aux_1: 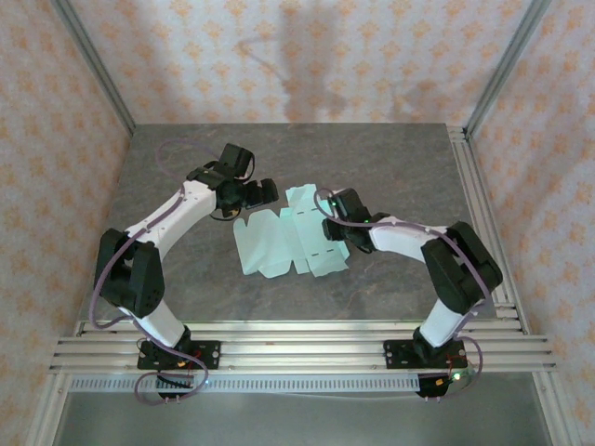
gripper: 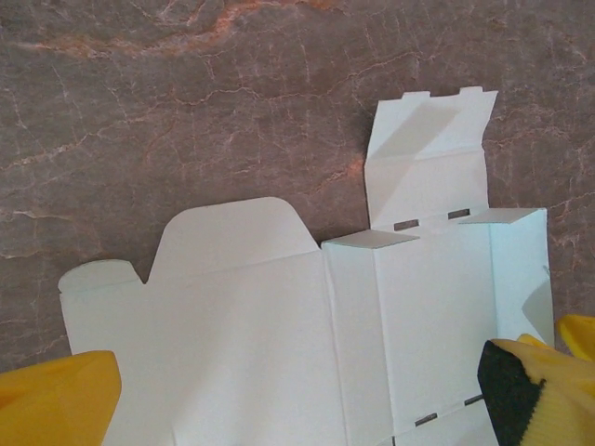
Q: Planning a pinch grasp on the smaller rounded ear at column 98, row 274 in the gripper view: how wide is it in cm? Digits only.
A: 1.3
